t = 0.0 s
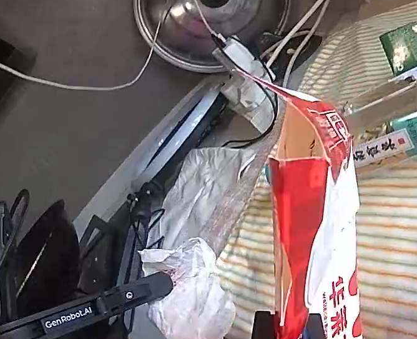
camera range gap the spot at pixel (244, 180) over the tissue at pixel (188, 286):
18.8 cm.
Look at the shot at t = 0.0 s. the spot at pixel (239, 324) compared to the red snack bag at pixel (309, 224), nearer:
The red snack bag at pixel (309, 224).
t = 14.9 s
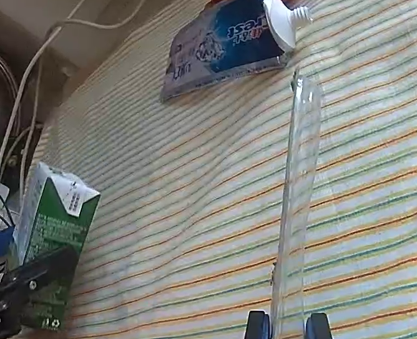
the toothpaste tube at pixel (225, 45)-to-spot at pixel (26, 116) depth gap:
47.1 cm.
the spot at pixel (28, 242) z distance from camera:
22.8 cm.
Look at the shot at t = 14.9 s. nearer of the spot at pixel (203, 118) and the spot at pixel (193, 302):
The spot at pixel (193, 302).
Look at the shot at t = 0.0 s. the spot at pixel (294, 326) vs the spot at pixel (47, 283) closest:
The spot at pixel (294, 326).
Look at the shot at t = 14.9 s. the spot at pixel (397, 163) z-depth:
14.9 cm.
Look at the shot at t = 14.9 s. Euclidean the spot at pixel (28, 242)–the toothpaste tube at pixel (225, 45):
18.4 cm.
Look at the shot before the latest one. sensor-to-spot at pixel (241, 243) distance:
36.9 cm.
